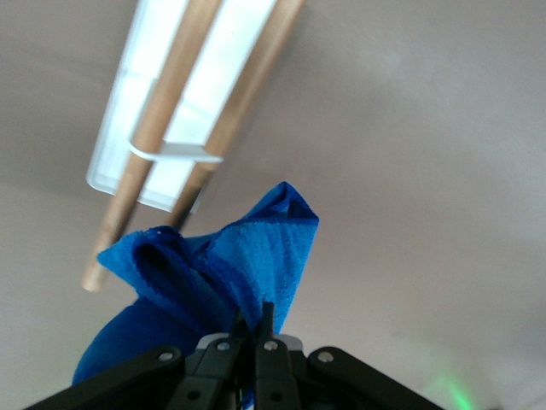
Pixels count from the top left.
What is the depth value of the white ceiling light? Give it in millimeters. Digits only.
271
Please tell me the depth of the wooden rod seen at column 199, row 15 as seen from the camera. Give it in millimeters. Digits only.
148
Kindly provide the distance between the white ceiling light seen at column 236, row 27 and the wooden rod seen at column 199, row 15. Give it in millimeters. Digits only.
138
